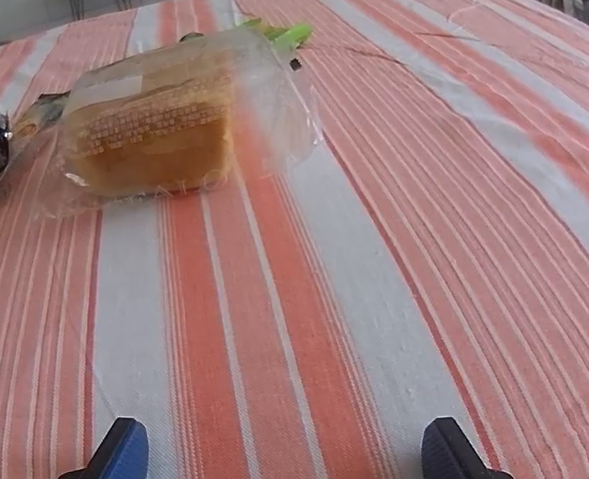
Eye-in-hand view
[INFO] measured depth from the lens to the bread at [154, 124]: 0.17 m
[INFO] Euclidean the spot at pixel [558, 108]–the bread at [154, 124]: 0.24 m
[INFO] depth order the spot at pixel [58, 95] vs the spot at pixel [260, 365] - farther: the spot at pixel [58, 95]
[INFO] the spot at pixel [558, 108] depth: 0.27 m
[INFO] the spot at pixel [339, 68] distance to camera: 0.30 m
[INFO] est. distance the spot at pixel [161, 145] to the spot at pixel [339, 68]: 0.17 m
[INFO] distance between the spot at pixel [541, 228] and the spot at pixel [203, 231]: 0.14 m
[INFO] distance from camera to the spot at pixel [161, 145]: 0.18 m
